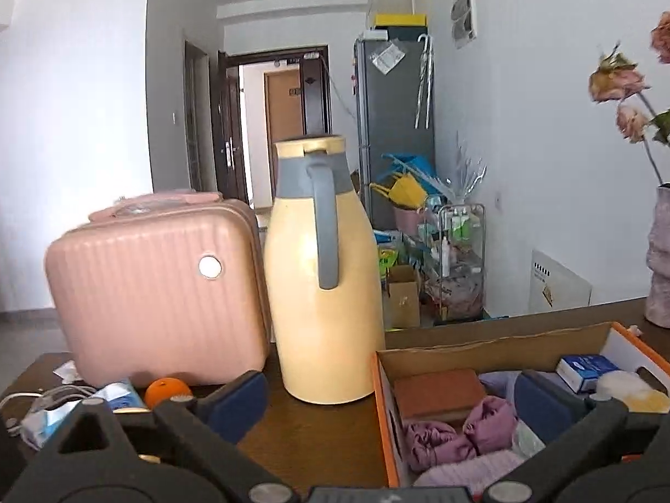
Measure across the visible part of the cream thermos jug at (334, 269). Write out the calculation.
Physical span ≈ 13.0 cm
Edge pixels: (266, 276), (378, 265)
Apparent span = √((378 - 266)² + (276 - 265)²) = 113 px
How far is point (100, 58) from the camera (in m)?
1.94
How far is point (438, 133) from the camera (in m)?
2.85
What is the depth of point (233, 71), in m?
4.00
